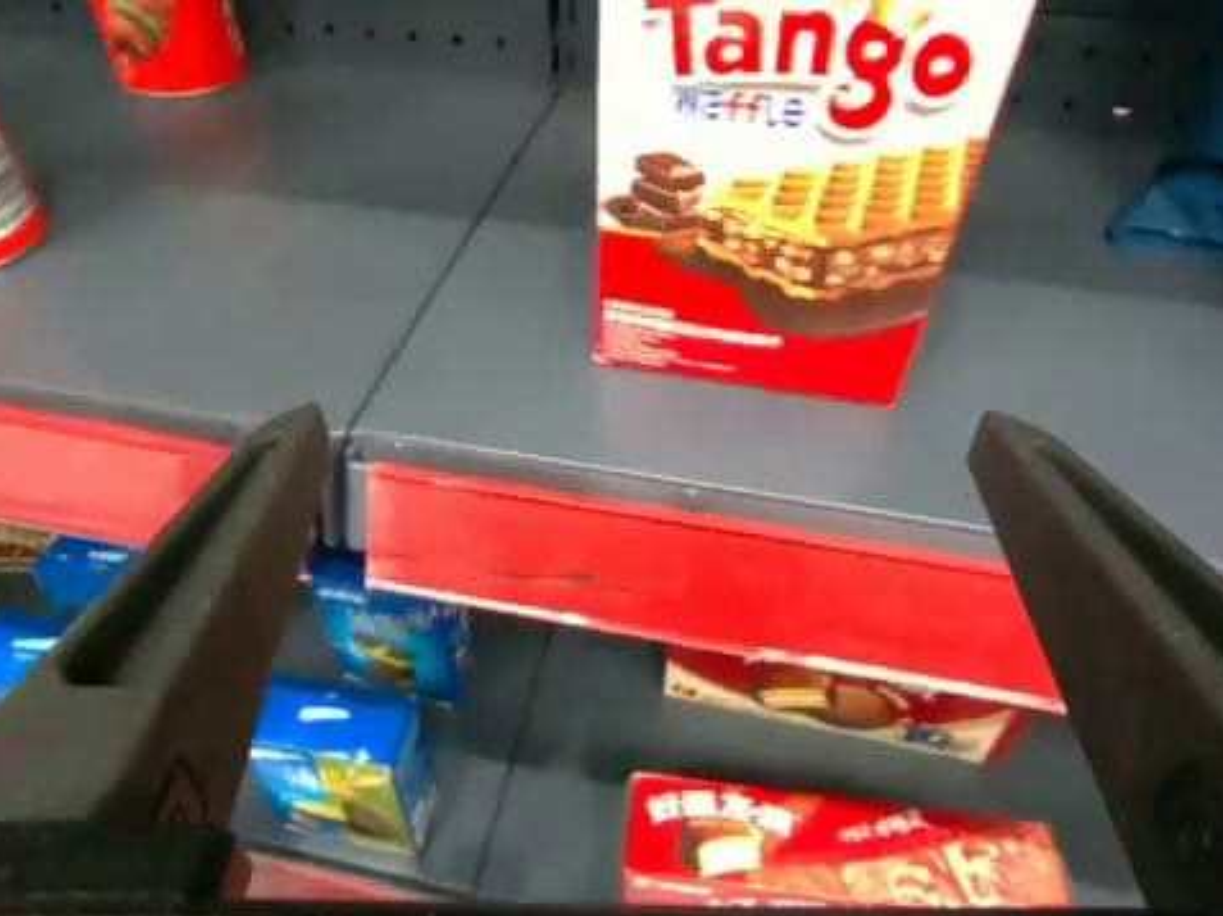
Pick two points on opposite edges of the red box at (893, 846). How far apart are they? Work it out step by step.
Physical size: about 26.1 cm
Edges: (625, 837), (1058, 852)
Apparent size = sqrt((1058 - 625)^2 + (852 - 837)^2) = 433 px
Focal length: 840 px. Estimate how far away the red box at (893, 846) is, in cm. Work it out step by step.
Distance = focal length * physical size / apparent size = 840 * 26.1 / 433 = 50.6 cm
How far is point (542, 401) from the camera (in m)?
0.29
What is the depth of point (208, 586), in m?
0.09
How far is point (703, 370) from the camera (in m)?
0.30
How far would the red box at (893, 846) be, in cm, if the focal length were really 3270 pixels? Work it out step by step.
Distance = focal length * physical size / apparent size = 3270 * 26.1 / 433 = 197.1 cm
